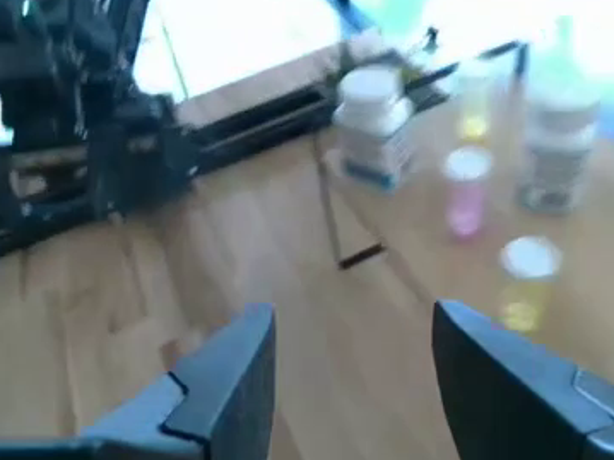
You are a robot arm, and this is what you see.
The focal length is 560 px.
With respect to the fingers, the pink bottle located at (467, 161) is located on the right.
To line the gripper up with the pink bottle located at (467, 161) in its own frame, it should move 3.4 in to the right and 0.9 in down.
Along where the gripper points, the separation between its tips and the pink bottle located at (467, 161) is 9.2 in.
